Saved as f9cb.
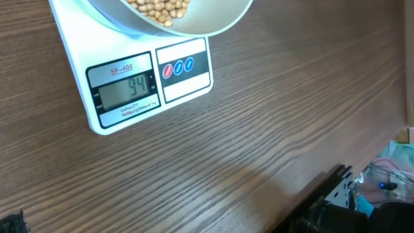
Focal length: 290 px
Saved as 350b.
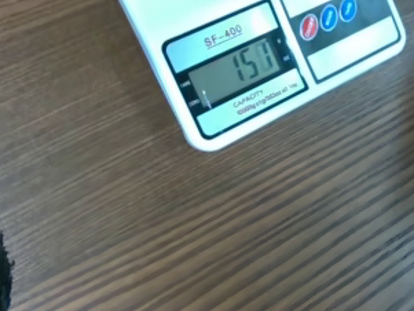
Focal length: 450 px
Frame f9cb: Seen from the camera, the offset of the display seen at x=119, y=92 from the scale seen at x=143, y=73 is 2.0 centimetres to the left, 2.0 centimetres down and 1.1 centimetres back.
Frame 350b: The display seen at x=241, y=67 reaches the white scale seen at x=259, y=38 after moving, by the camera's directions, 1.0 centimetres to the right, 1.7 centimetres up and 0.4 centimetres forward.
